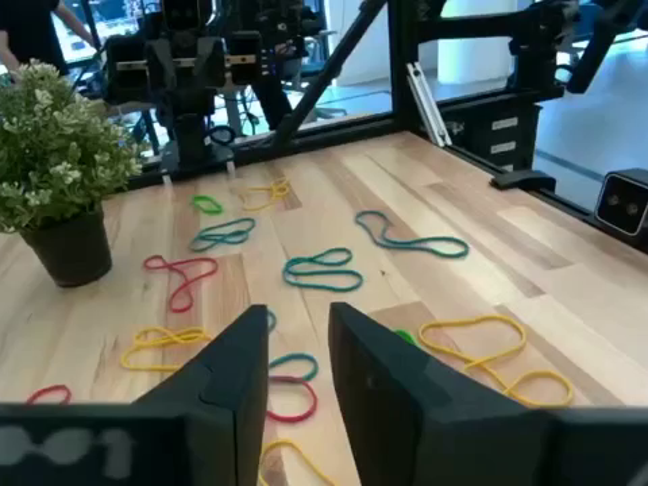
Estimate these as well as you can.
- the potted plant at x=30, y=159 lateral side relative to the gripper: left
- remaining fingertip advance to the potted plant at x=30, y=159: 28.6 cm
